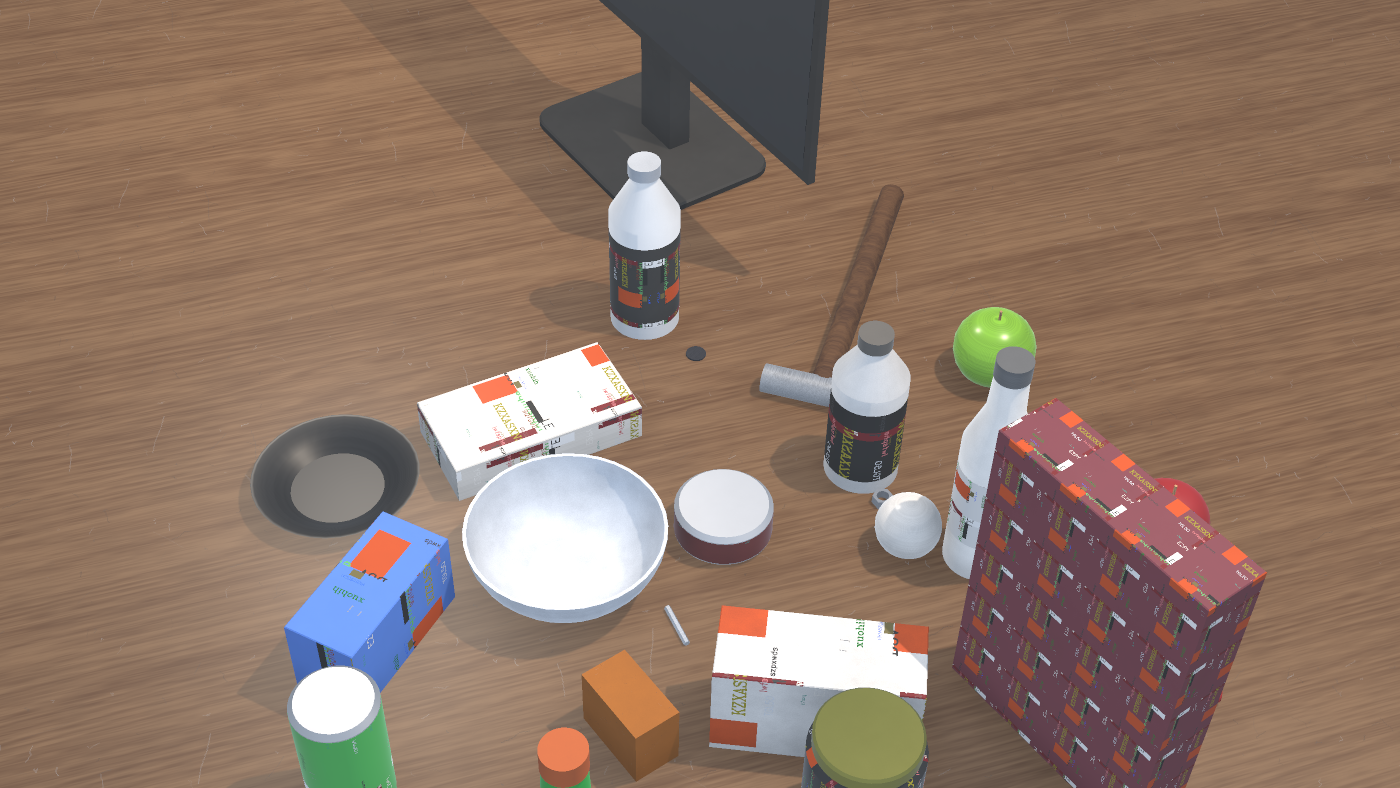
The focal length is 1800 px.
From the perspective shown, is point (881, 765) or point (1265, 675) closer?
point (881, 765)

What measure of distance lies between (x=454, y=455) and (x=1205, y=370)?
2.335 feet

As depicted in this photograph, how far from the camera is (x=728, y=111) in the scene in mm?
1759

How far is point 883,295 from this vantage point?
177.7cm

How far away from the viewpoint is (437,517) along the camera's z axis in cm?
156.3

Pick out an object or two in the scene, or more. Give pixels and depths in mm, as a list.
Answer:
- can (340, 730): 1263 mm
- box (529, 417): 1596 mm

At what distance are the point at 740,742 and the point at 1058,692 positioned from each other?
24.5 cm

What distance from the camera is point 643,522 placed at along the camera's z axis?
1526 mm

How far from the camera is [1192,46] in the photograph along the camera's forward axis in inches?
82.36

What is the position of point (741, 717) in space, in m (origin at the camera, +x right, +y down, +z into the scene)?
(0.031, 0.245, 1.369)

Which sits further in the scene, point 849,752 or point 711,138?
point 711,138

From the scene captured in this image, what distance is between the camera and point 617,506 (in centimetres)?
154.5

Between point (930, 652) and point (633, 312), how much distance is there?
1.465ft

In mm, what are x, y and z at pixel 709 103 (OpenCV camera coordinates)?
(11, -321, 1996)

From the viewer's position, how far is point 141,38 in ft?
6.771

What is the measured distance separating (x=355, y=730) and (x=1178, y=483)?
2.333 feet

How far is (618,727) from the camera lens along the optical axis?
4.461 feet

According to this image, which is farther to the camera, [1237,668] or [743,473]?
[743,473]
